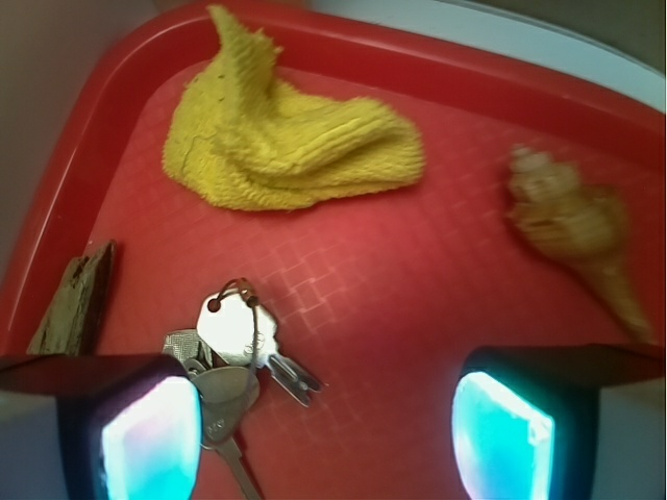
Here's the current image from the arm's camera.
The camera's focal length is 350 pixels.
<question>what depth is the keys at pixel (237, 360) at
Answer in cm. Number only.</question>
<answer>12.1</answer>
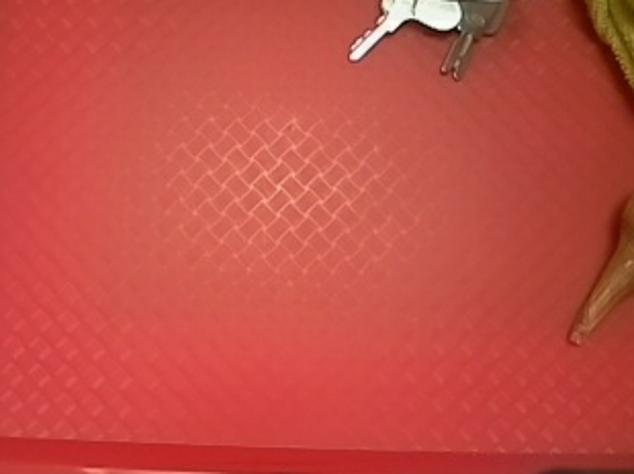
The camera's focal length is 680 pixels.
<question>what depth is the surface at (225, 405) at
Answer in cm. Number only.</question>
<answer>27.0</answer>
